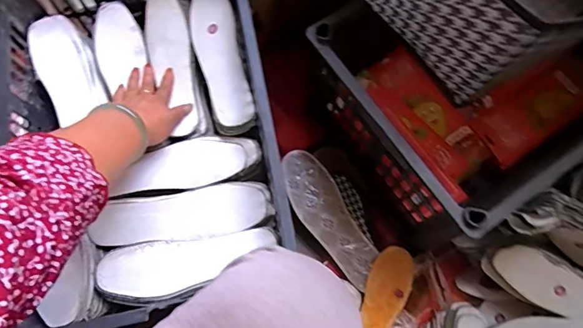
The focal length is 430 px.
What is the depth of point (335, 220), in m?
0.71
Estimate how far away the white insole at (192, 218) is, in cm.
57.1
